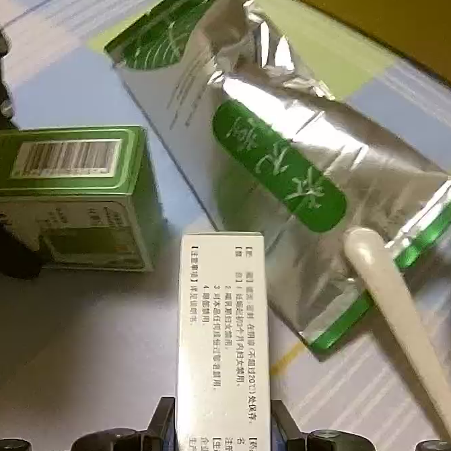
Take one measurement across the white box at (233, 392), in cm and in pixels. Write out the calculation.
Actual size ≈ 2.2 cm
Edge pixels: (177, 391), (269, 393)
Apparent size = sqrt((269 - 177)^2 + (393 - 391)^2) = 92 px
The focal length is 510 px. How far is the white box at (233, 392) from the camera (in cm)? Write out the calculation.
Distance from the camera = focal length * actual size / apparent size = 510 * 2.2 / 92 = 12.2 cm
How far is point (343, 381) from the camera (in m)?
0.177
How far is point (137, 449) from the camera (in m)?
0.094
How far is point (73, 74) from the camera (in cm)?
25.5
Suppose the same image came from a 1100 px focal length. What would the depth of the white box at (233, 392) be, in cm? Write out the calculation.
Distance from the camera = focal length * actual size / apparent size = 1100 * 2.2 / 92 = 26.3 cm
